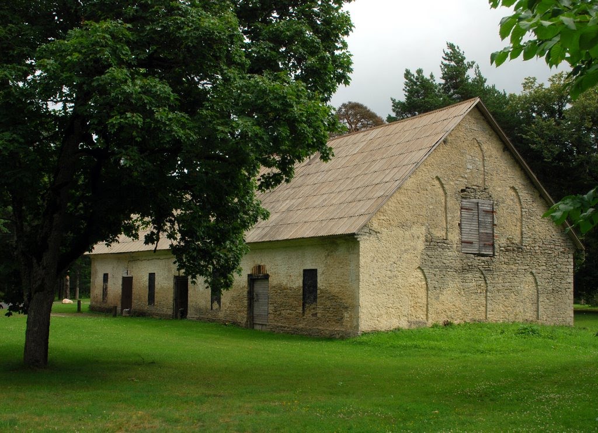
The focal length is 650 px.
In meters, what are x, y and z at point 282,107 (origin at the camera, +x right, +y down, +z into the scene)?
(-0.30, -2.04, 12.05)

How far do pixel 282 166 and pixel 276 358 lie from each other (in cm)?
564

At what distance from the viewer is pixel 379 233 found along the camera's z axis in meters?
21.0

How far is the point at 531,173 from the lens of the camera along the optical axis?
24859 millimetres

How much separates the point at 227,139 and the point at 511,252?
52.8ft

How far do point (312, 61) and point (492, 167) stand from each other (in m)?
12.9

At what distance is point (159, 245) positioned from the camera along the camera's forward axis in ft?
99.0

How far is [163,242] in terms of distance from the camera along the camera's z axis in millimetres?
29844

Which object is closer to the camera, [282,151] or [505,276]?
[282,151]

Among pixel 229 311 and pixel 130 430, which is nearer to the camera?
pixel 130 430

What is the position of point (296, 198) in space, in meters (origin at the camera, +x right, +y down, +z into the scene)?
(-0.10, -0.70, 25.75)

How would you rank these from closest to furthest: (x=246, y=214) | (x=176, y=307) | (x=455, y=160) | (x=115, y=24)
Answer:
1. (x=115, y=24)
2. (x=246, y=214)
3. (x=455, y=160)
4. (x=176, y=307)

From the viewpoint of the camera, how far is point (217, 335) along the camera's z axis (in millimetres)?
22734

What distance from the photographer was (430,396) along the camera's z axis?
35.9 feet

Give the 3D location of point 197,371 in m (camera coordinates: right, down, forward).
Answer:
(-2.22, 3.38, 14.09)

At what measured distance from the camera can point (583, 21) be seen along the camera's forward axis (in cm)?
353

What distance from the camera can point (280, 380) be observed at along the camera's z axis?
12992mm

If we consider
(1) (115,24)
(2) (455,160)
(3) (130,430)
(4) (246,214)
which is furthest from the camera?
(2) (455,160)

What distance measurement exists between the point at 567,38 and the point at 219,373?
11.8 meters

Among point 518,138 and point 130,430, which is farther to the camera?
point 518,138

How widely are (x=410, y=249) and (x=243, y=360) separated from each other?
8.11 metres

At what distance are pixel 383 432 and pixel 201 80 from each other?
7.76 m

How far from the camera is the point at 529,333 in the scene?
2030cm
